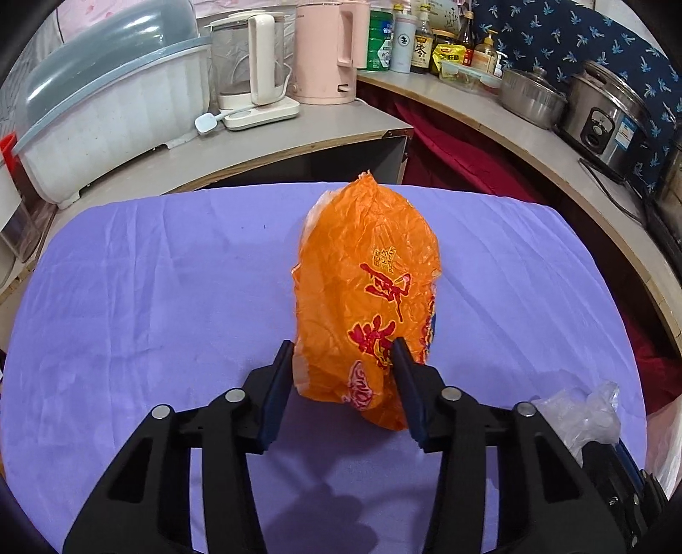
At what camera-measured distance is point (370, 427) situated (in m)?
0.113

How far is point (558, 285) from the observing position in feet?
0.578

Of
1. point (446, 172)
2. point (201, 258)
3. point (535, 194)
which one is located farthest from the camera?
point (446, 172)

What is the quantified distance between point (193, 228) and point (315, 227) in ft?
0.389

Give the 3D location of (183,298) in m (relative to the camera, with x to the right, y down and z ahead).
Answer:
(-0.101, 0.014, 0.146)

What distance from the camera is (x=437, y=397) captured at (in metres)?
0.074

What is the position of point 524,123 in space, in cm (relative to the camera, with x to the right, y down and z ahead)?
(41.2, -34.5, 40.6)

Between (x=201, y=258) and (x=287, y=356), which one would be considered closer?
(x=287, y=356)

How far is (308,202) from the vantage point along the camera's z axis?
8.11 inches

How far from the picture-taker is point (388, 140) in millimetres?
437

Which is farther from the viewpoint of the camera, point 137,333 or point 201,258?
point 201,258

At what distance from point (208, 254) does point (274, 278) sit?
5.5cm

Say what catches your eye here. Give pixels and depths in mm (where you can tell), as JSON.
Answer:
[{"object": "white dish box", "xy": [111, 98]}, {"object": "glass kettle", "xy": [251, 73]}, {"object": "pink kettle", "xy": [328, 51], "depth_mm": 371}, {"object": "counter", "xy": [264, 141], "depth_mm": 345}, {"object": "purple cloth-covered table", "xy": [149, 298], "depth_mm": 143}, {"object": "orange plastic bag", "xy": [366, 294], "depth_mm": 110}]

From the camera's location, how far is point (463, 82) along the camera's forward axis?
47.8cm

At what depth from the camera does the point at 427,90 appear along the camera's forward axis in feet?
1.399

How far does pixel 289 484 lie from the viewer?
3.67 inches

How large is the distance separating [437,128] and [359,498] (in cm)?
54.9

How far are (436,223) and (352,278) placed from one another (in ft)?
0.413
